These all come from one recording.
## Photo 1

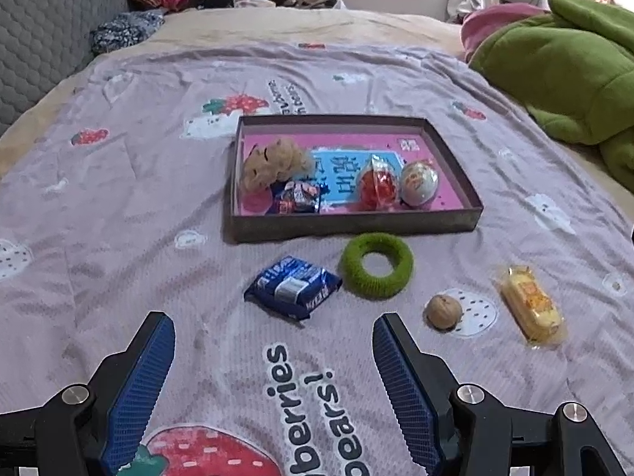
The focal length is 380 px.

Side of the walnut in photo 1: right.
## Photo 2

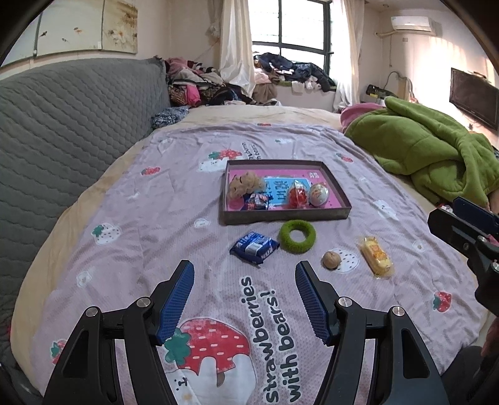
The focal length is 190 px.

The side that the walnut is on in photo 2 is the right.
